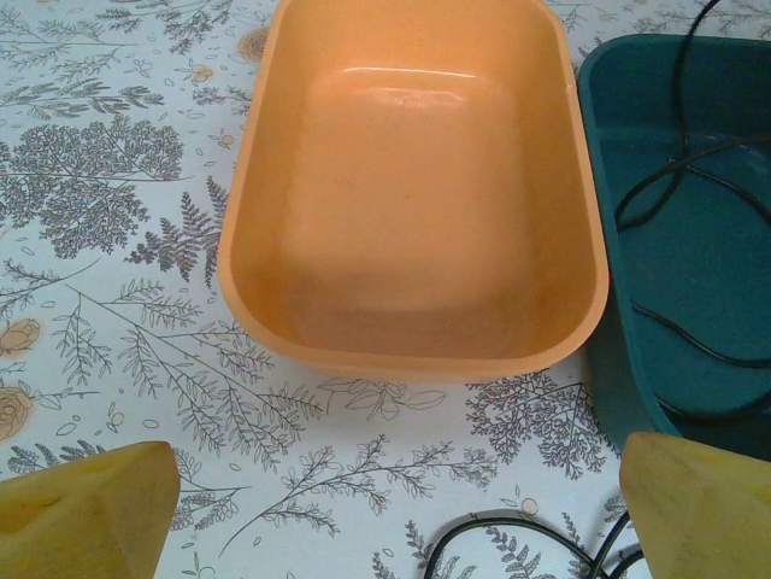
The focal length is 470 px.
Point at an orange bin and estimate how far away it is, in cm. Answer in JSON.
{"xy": [413, 238], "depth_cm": 27.1}
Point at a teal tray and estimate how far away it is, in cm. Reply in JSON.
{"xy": [694, 264], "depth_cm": 27.1}
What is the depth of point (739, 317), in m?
0.258
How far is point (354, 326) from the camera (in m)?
0.246
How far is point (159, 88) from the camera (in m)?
0.320
